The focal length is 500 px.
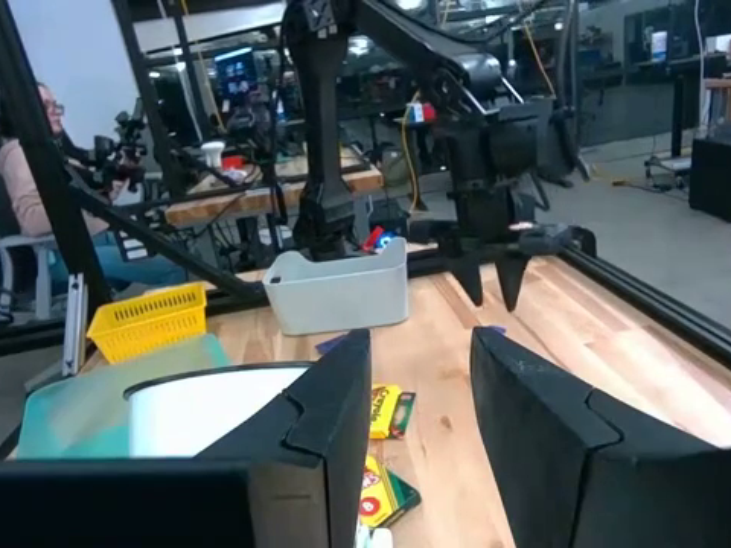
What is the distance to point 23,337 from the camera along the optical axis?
79.0 centimetres

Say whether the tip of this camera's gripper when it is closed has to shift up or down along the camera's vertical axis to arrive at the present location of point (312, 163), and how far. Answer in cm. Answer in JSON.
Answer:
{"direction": "up", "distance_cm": 18.0}

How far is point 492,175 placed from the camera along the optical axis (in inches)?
19.55

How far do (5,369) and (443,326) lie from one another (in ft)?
9.84

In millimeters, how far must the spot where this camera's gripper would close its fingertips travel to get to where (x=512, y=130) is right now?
398

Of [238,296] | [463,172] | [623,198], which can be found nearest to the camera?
[463,172]

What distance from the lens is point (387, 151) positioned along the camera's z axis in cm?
465.8

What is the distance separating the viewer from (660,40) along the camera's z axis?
11.478 ft

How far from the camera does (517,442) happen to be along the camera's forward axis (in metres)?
0.08

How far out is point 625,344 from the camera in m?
0.53

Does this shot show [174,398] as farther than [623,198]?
No

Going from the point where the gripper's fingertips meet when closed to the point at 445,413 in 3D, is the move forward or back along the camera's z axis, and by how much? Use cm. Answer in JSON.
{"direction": "forward", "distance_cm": 36.6}

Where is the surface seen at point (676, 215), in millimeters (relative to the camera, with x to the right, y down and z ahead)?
(2097, -395, 3251)

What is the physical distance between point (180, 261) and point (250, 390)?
60.4 centimetres

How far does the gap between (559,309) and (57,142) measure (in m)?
0.72

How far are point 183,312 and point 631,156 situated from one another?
519.9 centimetres

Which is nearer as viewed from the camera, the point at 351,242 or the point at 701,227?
the point at 351,242

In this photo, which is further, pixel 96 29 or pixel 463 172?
pixel 96 29

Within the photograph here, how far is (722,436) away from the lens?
38.5 cm

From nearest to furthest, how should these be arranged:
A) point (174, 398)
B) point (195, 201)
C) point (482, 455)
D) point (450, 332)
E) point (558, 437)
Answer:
point (558, 437) → point (174, 398) → point (482, 455) → point (450, 332) → point (195, 201)

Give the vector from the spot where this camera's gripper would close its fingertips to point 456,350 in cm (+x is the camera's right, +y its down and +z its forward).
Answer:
(9.2, 7.1, 46.8)

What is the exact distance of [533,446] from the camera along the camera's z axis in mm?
74

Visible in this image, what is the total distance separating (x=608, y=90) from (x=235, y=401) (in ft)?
18.22

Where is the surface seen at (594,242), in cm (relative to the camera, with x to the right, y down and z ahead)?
(37.2, -5.1, 79.1)

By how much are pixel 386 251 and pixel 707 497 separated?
701 mm

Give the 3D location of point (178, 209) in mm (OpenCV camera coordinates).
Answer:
(-644, -224, 1732)

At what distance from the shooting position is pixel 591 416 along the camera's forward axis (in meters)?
0.07
